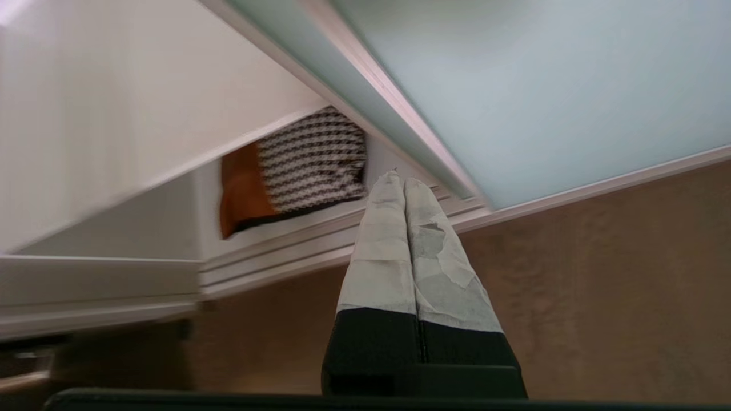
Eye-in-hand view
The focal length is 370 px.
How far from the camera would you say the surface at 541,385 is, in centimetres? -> 73.7 cm
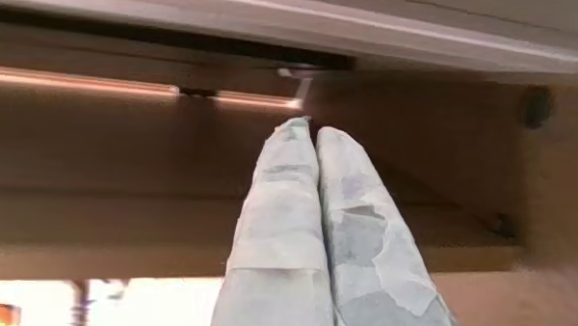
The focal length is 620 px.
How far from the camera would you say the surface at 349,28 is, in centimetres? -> 62.1 cm
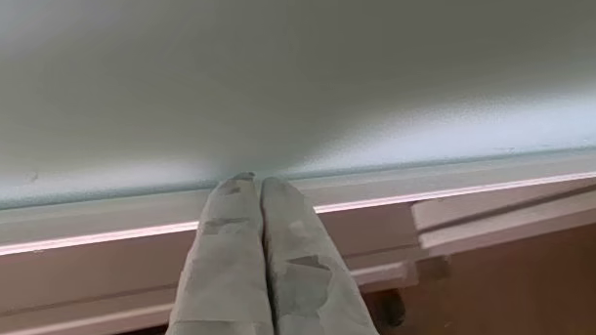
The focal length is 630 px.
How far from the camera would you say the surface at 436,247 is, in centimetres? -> 86.5 cm
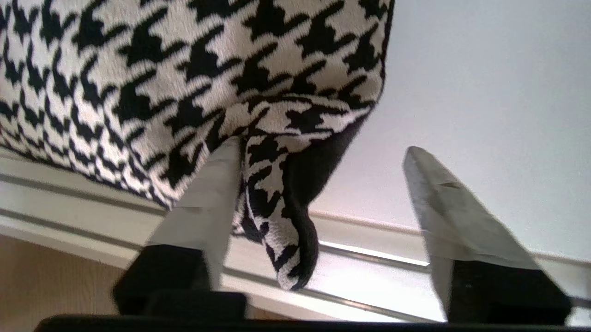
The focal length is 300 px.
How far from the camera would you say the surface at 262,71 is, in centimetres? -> 11.5 cm
